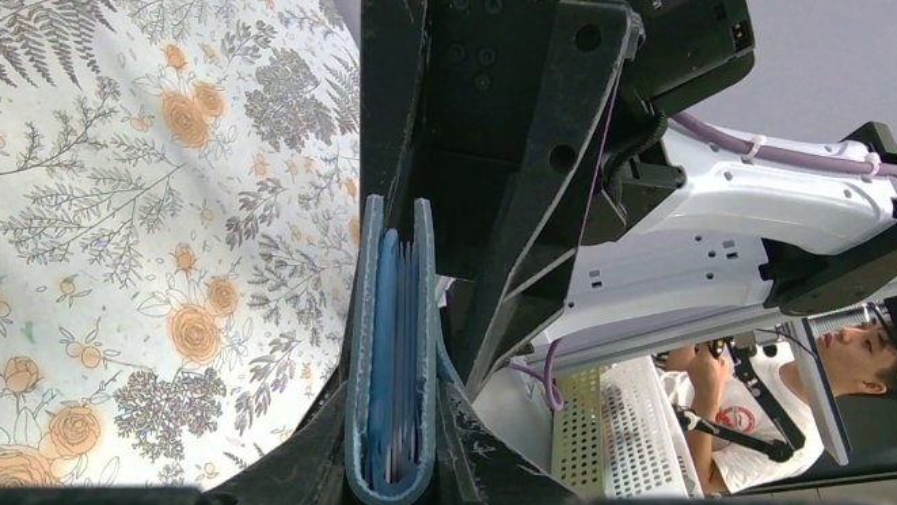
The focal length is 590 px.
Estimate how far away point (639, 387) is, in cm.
90.4
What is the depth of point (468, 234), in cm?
21.4
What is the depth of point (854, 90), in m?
0.631
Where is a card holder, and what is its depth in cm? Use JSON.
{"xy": [391, 437], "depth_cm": 9.6}
